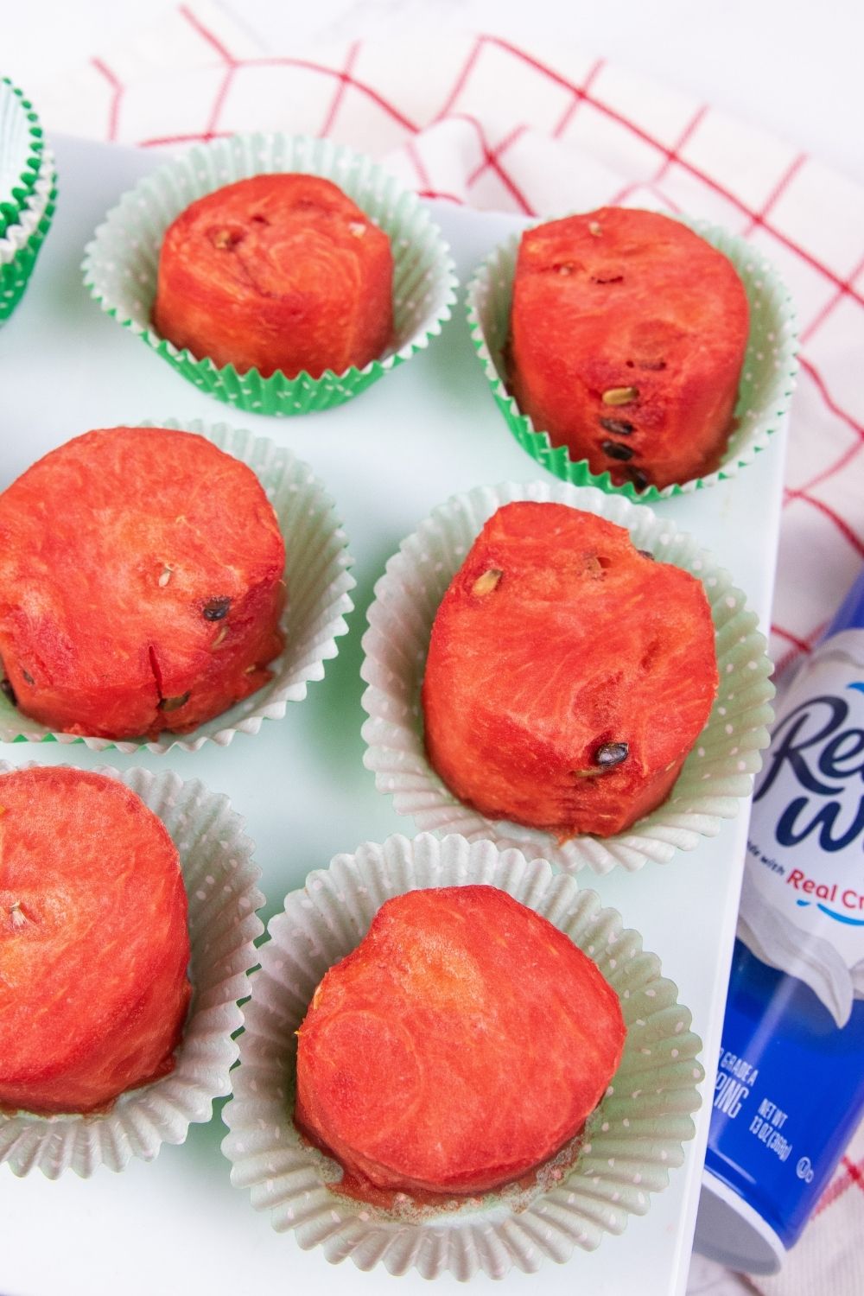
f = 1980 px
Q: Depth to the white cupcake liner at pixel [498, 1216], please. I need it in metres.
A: Approximately 0.29 metres
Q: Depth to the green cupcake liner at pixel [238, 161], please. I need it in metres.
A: Approximately 0.39 metres
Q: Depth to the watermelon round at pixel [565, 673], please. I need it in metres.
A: Approximately 0.31 metres
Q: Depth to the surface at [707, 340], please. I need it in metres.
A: Approximately 0.34 metres
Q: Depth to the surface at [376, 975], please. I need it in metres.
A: Approximately 0.28 metres
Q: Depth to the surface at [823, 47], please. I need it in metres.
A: Approximately 0.49 metres
